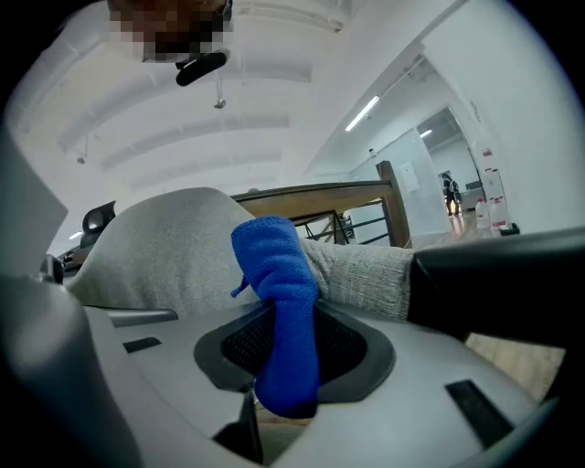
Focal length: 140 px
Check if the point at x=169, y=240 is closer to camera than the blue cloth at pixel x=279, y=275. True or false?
False
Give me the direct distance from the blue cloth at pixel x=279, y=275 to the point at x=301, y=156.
Around 3.57 metres
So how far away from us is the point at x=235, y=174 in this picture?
Around 4.56 metres
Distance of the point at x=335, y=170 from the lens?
Around 4.05 metres
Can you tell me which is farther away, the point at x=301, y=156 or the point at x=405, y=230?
The point at x=301, y=156
